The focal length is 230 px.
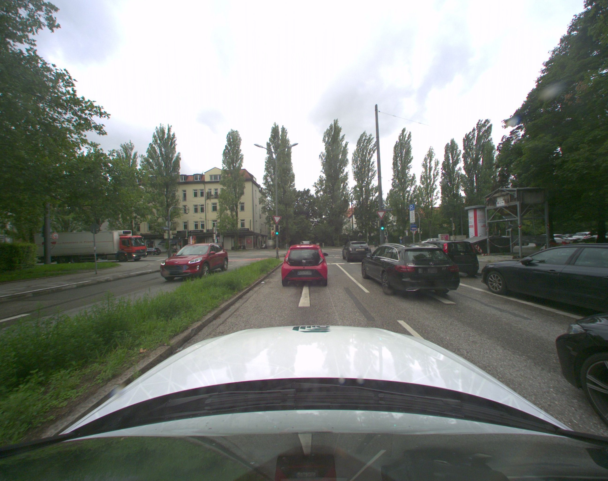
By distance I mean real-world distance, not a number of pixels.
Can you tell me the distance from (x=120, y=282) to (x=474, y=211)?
28034mm

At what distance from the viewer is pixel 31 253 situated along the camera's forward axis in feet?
53.9

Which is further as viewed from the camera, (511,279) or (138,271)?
(138,271)

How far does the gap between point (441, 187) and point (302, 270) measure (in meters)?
63.7

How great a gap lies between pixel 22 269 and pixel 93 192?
915cm

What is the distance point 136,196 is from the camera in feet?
52.7

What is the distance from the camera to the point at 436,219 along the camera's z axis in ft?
189

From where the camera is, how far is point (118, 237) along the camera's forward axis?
2666 cm

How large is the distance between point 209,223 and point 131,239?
3230 centimetres

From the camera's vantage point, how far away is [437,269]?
5702 millimetres

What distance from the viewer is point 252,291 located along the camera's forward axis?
7036mm

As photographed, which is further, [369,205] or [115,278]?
[369,205]

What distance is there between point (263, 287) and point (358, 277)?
413 cm

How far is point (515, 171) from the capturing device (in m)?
13.9

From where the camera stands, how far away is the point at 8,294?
315 inches

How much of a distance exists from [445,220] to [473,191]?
9.63m

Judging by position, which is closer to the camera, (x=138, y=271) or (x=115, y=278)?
(x=115, y=278)

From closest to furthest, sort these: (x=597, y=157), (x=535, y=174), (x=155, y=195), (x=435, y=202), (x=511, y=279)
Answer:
(x=511, y=279) → (x=597, y=157) → (x=535, y=174) → (x=155, y=195) → (x=435, y=202)

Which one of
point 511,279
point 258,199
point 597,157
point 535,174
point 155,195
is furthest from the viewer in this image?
point 258,199

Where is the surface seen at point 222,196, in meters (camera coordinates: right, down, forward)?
(-18.93, -9.21, 50.35)

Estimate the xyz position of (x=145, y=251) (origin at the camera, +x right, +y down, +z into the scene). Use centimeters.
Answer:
(-2023, 147, 2819)

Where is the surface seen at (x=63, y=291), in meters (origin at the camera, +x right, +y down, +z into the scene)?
(-9.53, 2.02, 8.86)

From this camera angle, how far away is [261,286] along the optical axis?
25.7 feet
